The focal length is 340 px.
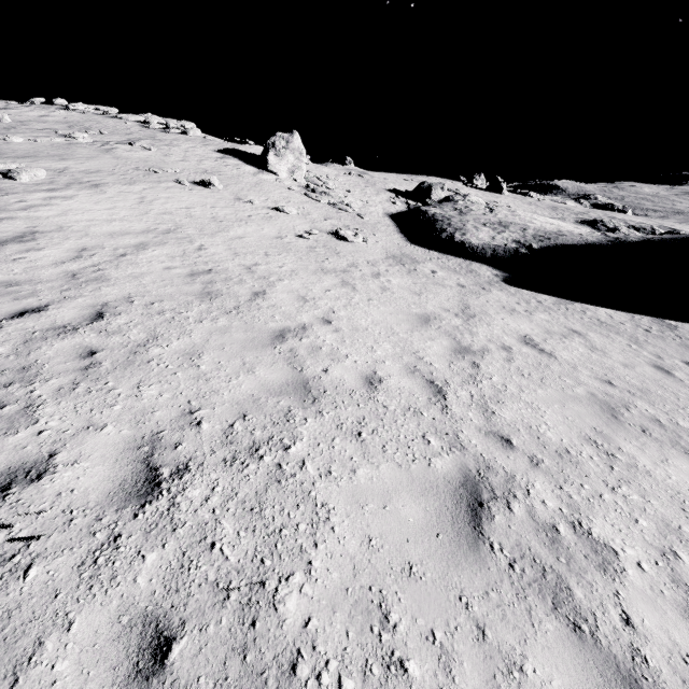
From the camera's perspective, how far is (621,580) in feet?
9.73

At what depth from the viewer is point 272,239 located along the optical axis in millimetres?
13938

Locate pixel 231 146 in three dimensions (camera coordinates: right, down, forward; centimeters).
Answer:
(-942, -1655, 2886)

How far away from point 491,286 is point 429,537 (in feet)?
42.4

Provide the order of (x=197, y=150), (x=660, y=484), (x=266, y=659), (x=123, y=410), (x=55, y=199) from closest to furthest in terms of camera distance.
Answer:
(x=266, y=659)
(x=123, y=410)
(x=660, y=484)
(x=55, y=199)
(x=197, y=150)

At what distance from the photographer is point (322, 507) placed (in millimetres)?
3160

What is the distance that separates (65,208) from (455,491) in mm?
14991

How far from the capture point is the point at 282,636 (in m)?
2.24

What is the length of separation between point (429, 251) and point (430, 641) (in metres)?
18.5

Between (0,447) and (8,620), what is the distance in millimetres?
1805

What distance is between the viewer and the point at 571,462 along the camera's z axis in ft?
14.4

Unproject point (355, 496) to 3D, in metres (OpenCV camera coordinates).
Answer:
(0.11, 1.47, 3.32)

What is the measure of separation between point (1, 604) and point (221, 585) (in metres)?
1.33

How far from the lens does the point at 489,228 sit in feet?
66.8

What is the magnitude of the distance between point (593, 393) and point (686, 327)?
11629 mm

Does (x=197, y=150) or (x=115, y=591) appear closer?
(x=115, y=591)

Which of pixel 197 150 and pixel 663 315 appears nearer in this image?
pixel 663 315

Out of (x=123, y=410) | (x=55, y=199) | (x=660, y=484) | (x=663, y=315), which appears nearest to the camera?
(x=123, y=410)

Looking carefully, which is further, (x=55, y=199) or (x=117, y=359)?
(x=55, y=199)

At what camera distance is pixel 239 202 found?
1759 cm

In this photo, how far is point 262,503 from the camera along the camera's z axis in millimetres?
3117

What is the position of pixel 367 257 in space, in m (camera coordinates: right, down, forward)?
(0.97, -3.63, 14.43)

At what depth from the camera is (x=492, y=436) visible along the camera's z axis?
4613 millimetres
